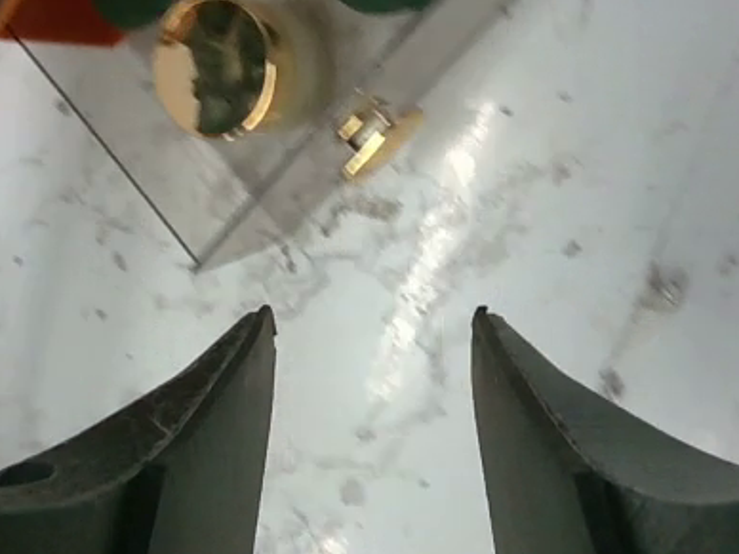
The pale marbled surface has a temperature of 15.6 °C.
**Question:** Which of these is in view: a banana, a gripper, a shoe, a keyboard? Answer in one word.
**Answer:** Gripper

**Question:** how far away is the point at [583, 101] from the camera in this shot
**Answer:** 10.9 in

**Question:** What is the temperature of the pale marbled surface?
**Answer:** The pale marbled surface is at 15.6 °C.

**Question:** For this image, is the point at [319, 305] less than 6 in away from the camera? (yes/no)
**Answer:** No

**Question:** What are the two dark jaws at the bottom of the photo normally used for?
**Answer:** Gripping and picking up objects

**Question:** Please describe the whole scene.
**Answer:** Two dark gripper jaws reach in from the bottom over a pale, marbled surface with grey-brown markings and a bright streak of reflected light. Near the top left is a clear, see-through item with a straight-edged corner, with a round gold-rimmed object with a dark green middle and a small shiny gold fitting. Parts of green and orange-red things show at the top edge.

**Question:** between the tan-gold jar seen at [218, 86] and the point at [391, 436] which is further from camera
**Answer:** The point at [391, 436]

